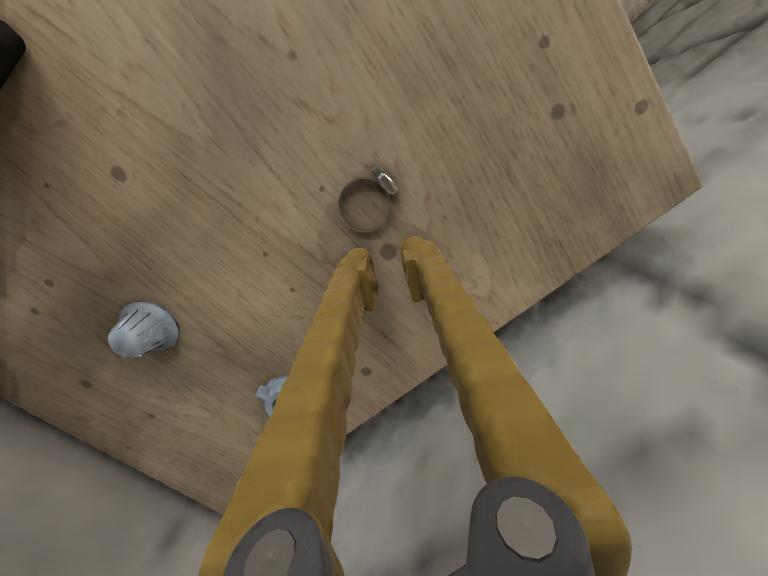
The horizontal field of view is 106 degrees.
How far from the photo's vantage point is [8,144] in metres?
0.220

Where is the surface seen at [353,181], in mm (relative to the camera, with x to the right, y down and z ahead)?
(-24, -85, 233)

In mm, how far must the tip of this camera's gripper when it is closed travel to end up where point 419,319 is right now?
74

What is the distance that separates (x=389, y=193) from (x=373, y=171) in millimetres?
20

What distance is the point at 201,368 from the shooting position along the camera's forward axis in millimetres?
304

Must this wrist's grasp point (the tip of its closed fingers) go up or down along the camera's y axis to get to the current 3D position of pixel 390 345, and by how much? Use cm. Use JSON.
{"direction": "down", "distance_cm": 7.3}

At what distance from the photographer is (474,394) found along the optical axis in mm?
84

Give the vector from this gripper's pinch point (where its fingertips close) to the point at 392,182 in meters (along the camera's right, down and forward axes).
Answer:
(0.002, -0.065, -0.011)

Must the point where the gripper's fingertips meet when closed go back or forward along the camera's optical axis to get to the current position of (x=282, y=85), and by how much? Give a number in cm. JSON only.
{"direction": "back", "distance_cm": 2.6}

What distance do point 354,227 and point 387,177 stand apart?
0.048m

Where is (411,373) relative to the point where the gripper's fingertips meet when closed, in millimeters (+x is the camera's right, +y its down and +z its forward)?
(25, 106, 76)

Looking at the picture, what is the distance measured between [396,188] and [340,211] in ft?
0.159

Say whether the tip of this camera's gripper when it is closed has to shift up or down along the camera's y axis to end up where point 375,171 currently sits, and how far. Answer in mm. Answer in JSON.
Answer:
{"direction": "up", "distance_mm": 73}

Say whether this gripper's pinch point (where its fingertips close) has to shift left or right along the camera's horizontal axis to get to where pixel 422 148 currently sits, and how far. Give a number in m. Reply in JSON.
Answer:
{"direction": "right", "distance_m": 0.025}

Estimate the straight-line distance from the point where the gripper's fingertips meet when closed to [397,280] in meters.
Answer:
0.036

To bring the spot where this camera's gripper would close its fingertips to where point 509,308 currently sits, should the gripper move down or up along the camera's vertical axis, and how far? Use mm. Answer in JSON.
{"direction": "down", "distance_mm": 35}

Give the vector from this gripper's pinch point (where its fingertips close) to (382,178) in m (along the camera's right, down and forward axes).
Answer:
(-0.005, -0.068, -0.013)

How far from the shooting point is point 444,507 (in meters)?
0.246

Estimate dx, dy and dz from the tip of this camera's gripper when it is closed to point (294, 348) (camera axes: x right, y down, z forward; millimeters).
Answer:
(-95, 76, 62)

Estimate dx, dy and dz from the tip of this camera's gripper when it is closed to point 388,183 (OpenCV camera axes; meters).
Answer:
(-0.001, -0.064, -0.011)
